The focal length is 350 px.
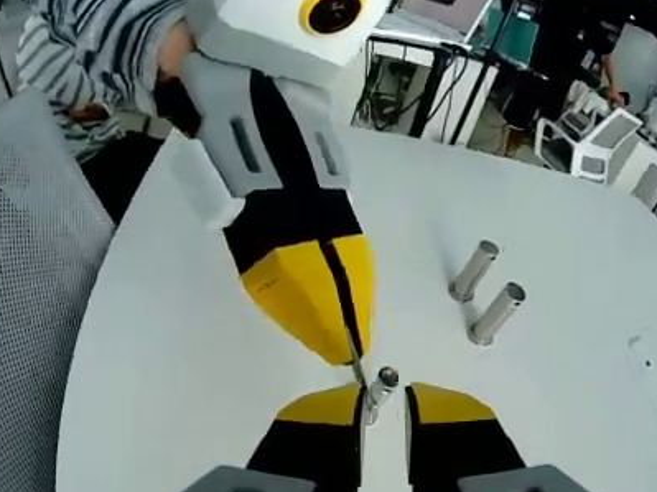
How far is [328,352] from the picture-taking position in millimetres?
122

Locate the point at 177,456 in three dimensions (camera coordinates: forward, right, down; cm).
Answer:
(17.4, -9.8, 13.1)

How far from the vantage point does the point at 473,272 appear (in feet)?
0.96

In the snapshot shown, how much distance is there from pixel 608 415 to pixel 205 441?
0.35 metres

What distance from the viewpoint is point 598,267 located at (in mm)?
410

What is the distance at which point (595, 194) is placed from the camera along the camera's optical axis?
62.8 cm

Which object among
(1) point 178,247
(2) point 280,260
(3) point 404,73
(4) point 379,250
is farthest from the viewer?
(3) point 404,73

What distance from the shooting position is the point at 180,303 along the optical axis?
0.848 feet

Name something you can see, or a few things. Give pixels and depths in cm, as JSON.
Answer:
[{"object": "thin cotter pin", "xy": [354, 359], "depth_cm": 12.5}]

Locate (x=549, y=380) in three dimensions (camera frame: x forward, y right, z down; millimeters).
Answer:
(257, 198, 128)

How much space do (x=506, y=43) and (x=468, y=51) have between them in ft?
4.24

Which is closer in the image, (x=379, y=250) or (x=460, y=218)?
(x=379, y=250)

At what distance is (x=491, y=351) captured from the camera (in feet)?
0.91

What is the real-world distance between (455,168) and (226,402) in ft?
1.57

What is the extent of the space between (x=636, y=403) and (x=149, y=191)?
22.96 inches

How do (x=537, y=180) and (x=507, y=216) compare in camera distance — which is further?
(x=537, y=180)

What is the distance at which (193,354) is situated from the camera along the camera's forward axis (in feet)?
0.75

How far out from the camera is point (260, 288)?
120 mm
